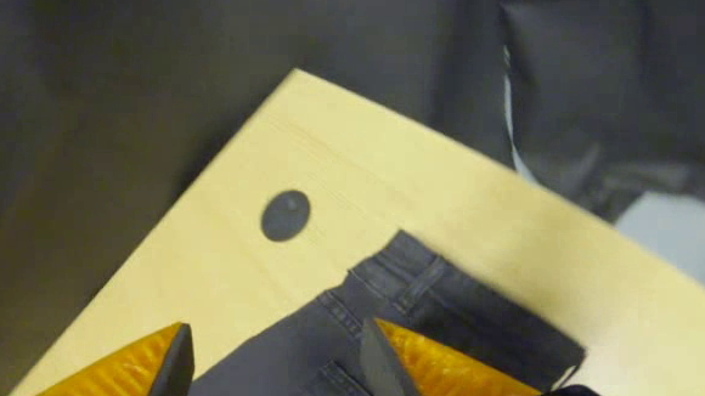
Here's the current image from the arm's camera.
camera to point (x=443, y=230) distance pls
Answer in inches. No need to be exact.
Maybe 11 inches.
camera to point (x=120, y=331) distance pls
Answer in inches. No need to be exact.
Maybe 14 inches.
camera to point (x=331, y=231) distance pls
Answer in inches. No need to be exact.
Maybe 12 inches.
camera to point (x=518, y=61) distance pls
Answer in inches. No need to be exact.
Maybe 26 inches.
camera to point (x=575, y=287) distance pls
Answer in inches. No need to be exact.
Maybe 8 inches.
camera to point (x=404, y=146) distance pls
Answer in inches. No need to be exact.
Maybe 13 inches.
